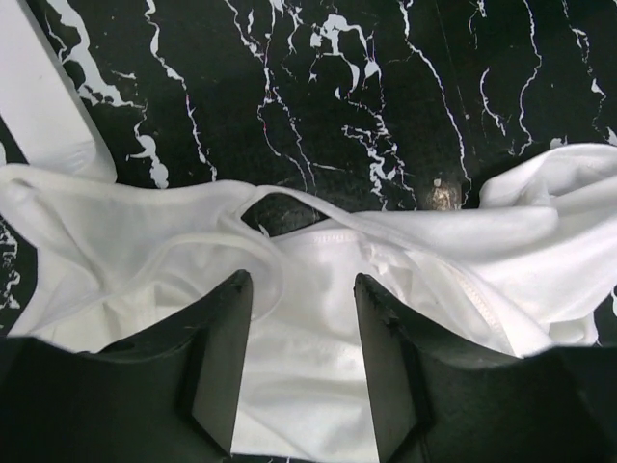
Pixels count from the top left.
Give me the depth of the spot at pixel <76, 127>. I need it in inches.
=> 6.5 in
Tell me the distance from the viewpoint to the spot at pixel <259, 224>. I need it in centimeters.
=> 19.9 cm
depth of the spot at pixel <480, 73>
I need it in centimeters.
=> 21.9 cm
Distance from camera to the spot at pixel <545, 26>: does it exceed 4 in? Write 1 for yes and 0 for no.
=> 1
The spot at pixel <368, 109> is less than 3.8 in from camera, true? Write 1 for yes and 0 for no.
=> 0
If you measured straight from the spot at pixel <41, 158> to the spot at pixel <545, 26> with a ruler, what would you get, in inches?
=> 11.1 in
